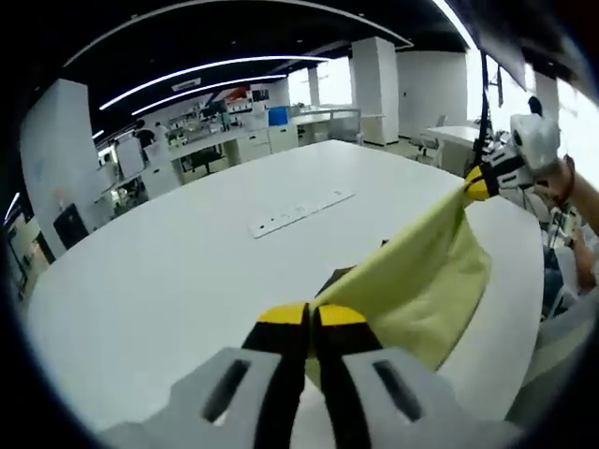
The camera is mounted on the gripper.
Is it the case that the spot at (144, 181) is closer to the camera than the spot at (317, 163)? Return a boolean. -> False
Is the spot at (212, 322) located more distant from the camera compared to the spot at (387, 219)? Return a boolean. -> False
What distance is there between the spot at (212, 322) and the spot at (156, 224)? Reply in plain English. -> 0.472 m or so.
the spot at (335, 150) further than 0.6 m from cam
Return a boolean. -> True
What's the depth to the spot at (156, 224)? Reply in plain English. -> The camera is 0.519 m from the spot at (156, 224).
